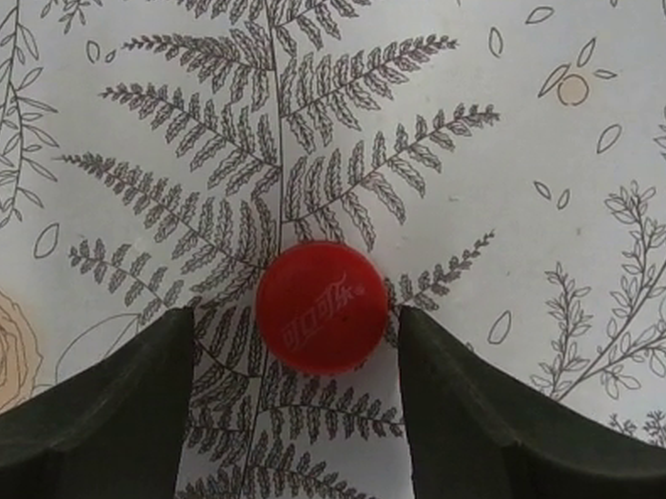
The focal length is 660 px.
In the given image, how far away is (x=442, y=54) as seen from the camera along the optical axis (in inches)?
6.16

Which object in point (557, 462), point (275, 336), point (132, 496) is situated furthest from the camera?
point (275, 336)

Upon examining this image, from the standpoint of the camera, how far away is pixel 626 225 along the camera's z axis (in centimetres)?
15.9

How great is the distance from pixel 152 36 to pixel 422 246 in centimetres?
8.1

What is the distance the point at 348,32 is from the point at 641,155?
0.07m

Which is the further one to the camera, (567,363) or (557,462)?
(567,363)

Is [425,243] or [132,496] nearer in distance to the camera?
[132,496]

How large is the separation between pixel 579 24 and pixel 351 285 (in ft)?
0.27

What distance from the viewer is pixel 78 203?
15.3 centimetres

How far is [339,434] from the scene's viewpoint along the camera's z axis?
0.16m

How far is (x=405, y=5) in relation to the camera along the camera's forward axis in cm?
15.6

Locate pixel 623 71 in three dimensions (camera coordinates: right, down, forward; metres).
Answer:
(0.068, -0.042, 0.158)

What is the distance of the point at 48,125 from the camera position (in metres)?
0.15

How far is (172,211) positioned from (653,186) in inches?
4.47

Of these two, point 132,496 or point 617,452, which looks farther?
point 132,496

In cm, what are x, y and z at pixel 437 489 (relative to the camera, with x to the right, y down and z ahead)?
(1.6, 3.8, 10.5)

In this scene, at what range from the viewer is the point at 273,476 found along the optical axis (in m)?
0.16

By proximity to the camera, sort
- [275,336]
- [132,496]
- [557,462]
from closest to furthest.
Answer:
[557,462]
[132,496]
[275,336]

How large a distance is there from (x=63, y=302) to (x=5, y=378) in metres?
0.02

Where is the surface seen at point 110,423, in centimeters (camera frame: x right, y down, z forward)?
(-2.8, 2.2, 8.4)

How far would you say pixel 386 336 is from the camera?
15.7 centimetres

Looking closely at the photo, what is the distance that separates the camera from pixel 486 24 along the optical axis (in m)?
0.16

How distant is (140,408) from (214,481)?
66mm
